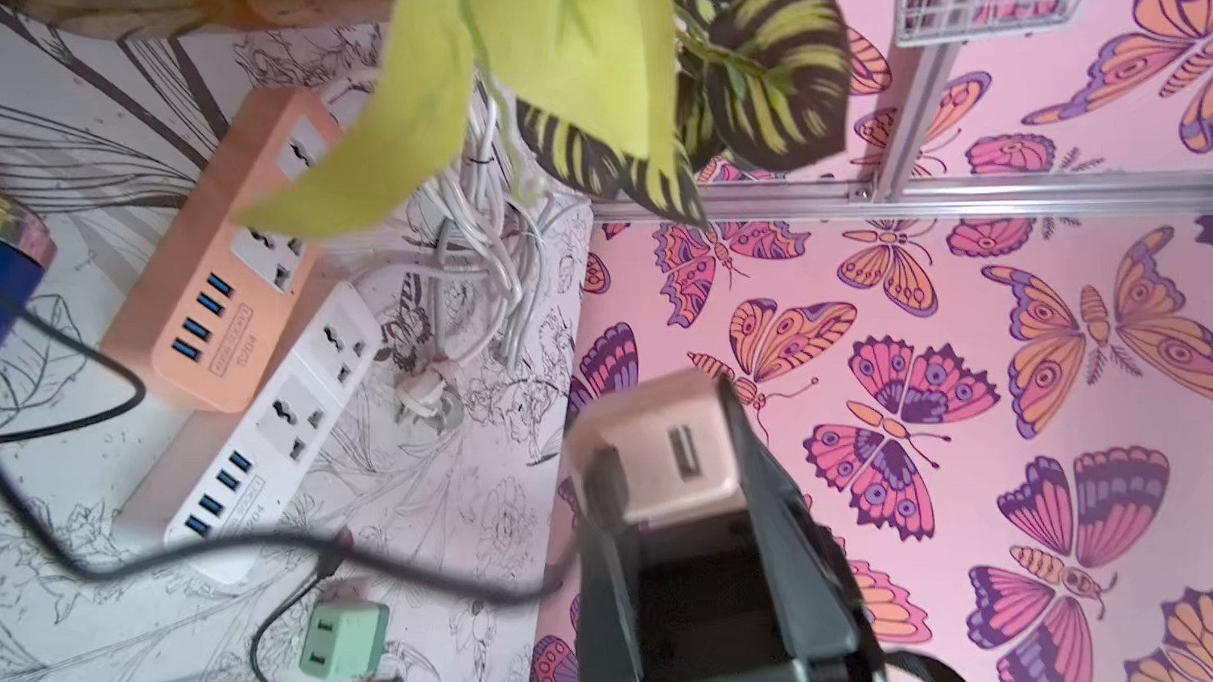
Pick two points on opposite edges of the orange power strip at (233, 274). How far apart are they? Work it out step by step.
Real size ~ 16.1 cm
Edge pixels: (161, 396), (329, 113)
Size in pixels = sqrt((329 - 161)**2 + (396 - 113)**2) = 329 px
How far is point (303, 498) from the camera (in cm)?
33.1
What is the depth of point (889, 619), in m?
0.631
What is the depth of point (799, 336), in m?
0.725
